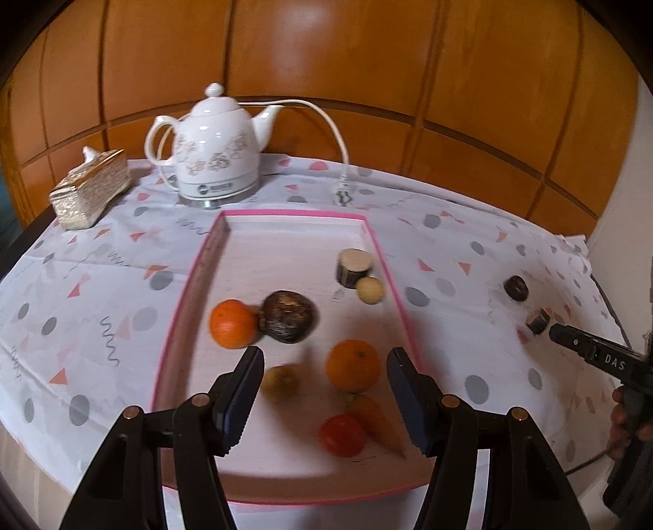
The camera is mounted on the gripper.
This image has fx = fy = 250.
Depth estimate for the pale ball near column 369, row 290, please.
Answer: ~23.5 centimetres.
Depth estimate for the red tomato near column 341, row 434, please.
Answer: ~13.5 centimetres.
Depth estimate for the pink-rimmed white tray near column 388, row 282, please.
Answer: ~23.7 centimetres.
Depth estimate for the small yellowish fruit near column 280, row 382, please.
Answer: ~15.7 centimetres.
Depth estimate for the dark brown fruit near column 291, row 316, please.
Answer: ~19.5 centimetres.
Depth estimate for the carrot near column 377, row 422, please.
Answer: ~14.9 centimetres.
